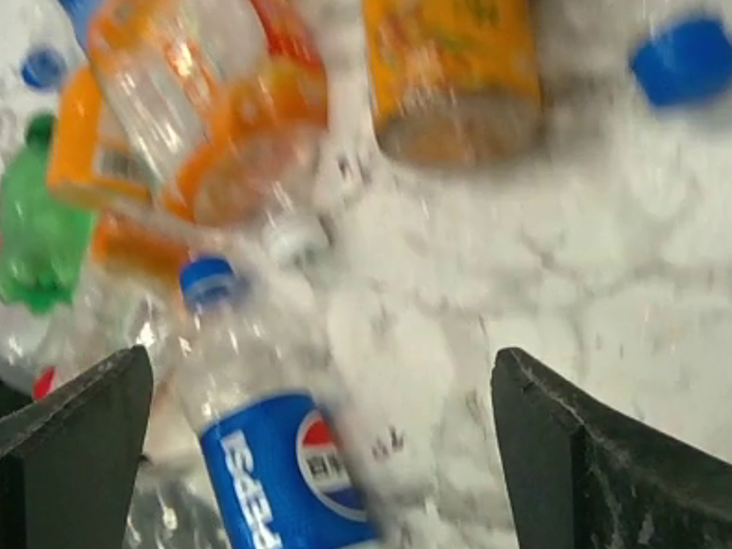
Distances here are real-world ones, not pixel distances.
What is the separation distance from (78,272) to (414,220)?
238 millimetres

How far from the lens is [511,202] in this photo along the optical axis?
30.2 cm

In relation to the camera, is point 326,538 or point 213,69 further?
point 213,69

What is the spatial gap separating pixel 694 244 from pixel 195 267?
0.248m

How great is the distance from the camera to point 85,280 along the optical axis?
441mm

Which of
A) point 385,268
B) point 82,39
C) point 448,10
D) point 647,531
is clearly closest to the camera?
point 647,531

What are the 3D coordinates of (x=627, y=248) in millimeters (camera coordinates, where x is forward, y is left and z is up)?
(269, -96, 10)

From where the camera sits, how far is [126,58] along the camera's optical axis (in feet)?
1.326

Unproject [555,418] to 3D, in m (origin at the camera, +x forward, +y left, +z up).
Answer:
(0.103, -0.027, -0.020)

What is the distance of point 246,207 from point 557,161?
0.176 meters

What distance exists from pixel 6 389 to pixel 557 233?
44.0 cm

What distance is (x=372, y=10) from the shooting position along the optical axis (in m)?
0.278

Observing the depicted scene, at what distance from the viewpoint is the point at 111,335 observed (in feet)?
1.430

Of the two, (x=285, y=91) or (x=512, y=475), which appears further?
(x=285, y=91)

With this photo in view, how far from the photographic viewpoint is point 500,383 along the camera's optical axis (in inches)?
5.52

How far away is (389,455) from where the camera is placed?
33.6 centimetres

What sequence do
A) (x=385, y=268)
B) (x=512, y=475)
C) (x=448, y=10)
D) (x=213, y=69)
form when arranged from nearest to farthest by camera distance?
1. (x=512, y=475)
2. (x=448, y=10)
3. (x=385, y=268)
4. (x=213, y=69)

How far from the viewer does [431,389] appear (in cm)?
32.3

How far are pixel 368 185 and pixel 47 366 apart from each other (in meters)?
0.279

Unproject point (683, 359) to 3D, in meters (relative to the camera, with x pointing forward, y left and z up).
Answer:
(0.254, -0.110, -0.030)

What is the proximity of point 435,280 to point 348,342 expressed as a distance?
0.059 meters

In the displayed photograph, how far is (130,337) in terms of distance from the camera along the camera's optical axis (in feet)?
1.409

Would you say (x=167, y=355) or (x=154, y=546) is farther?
(x=167, y=355)
